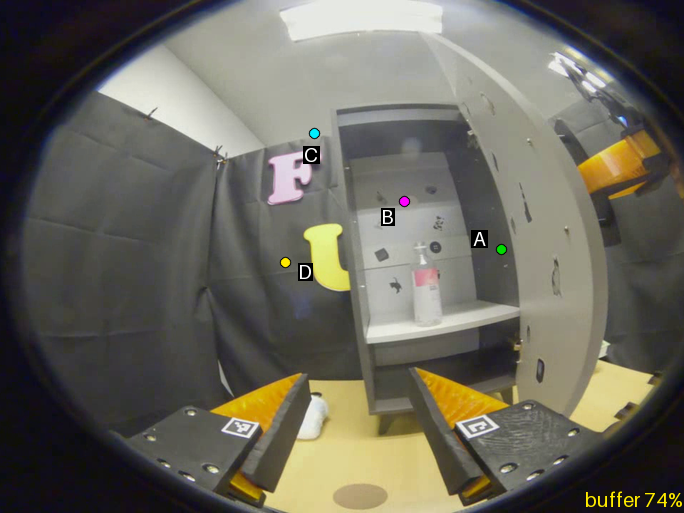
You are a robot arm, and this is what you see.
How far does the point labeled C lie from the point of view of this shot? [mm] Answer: Roughly 2448 mm
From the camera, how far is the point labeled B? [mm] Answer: Roughly 758 mm
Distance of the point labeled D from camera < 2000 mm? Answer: Yes
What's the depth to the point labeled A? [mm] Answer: Roughly 472 mm
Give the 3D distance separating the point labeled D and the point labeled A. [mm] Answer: Roughly 836 mm
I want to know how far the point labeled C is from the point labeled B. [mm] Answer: Roughly 2344 mm
